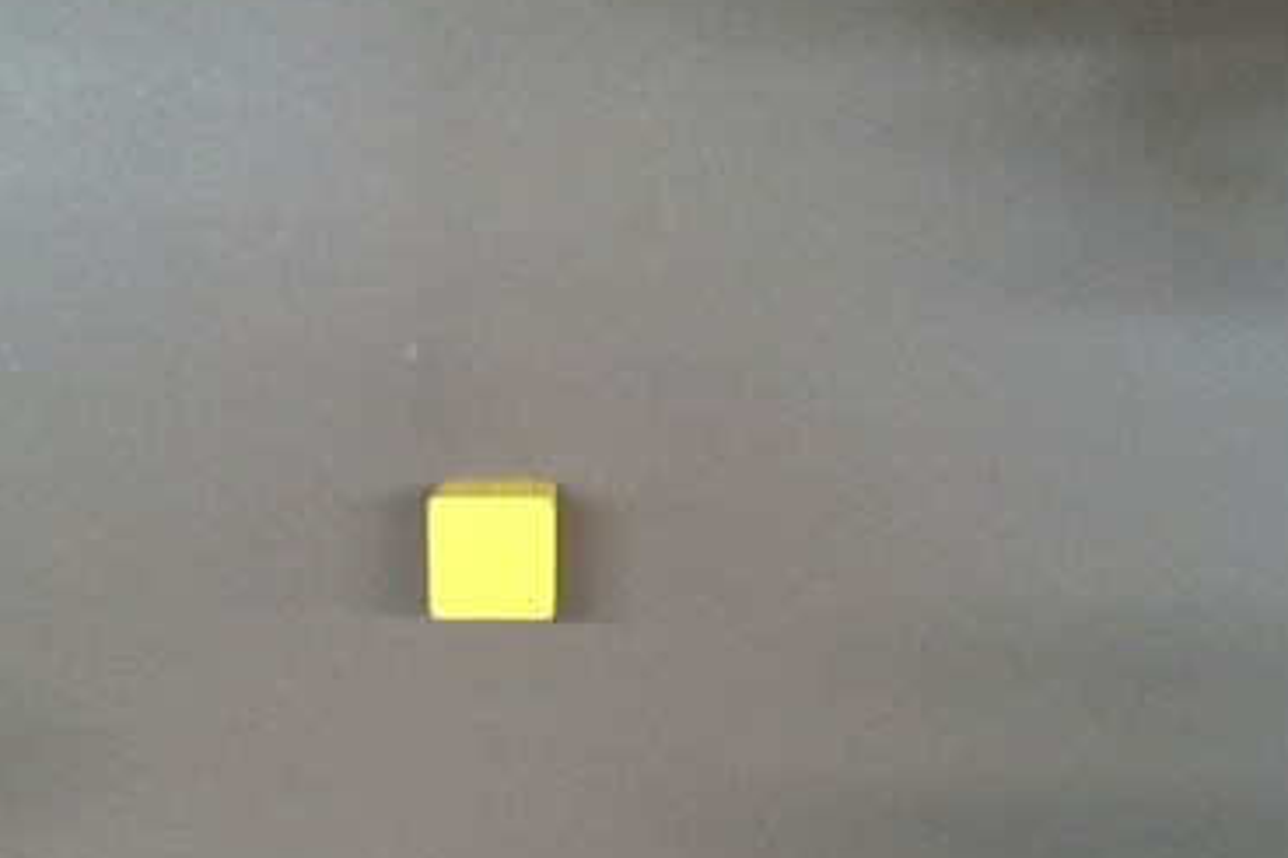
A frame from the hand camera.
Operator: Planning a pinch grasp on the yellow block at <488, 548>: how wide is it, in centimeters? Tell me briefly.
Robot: The yellow block at <488, 548> measures 5.4 cm across.
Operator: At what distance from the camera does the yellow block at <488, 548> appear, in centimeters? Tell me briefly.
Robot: The distance between the lens and the yellow block at <488, 548> is 53.4 cm.
